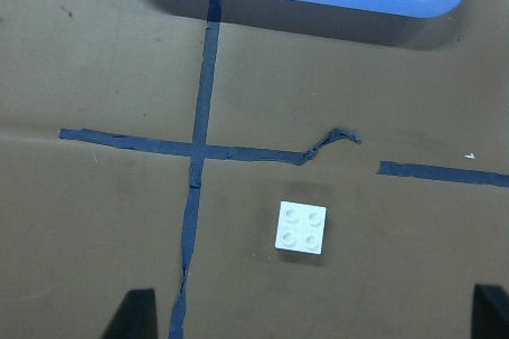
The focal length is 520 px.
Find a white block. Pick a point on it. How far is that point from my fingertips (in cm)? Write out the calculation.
Where the fingertips would meet: pixel (312, 304), depth ≈ 16.0 cm
White block: pixel (301, 222), depth ≈ 35.6 cm
Ahead = object depth - fingertip depth = 35.6 - 16.0 = 19.6 cm
Right of the fingertips ≈ 0.6 cm
Down from the fingertips ≈ 1.7 cm
Distance = √(ahead² + right² + down²) = √(19.6² + 0.6² + 1.7²) = 19.7 cm
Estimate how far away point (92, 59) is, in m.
0.39
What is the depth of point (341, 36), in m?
0.40
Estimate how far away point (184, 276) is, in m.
0.36
